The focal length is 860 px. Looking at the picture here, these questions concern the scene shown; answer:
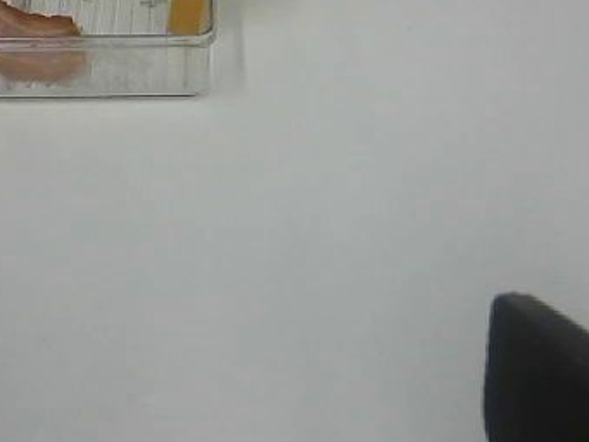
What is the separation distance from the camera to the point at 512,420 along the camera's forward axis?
0.383 ft

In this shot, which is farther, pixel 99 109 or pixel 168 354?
pixel 99 109

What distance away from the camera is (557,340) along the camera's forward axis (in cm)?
10.5

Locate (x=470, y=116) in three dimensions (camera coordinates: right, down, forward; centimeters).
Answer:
(9.3, -5.6, 47.0)

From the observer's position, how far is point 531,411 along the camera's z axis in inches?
4.36

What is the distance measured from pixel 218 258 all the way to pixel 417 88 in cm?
15.5

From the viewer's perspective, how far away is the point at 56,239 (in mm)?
410

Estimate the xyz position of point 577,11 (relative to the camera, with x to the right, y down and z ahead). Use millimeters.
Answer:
(167, -125, 524)

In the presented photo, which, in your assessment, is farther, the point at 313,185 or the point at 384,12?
the point at 384,12

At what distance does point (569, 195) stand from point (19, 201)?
27.2cm

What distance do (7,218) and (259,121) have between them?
141 millimetres

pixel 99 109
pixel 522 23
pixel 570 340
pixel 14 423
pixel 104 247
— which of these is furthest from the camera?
pixel 522 23

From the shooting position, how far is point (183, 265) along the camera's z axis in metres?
0.406

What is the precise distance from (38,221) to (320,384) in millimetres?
156

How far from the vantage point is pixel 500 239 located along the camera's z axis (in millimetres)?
426

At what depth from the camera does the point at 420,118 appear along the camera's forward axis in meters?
0.468

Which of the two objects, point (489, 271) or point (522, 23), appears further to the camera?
point (522, 23)

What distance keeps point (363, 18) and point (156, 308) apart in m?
0.225

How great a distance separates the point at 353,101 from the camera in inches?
18.59

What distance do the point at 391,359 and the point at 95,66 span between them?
211 millimetres

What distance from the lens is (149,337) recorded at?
38.3 centimetres

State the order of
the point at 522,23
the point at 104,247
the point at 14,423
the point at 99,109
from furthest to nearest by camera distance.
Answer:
the point at 522,23, the point at 99,109, the point at 104,247, the point at 14,423

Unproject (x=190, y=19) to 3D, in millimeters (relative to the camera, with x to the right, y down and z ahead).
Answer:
(-58, -113, 473)
